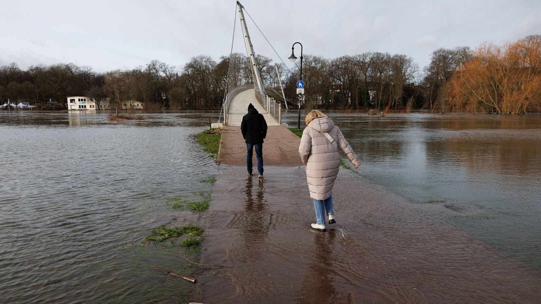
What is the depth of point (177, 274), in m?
3.463
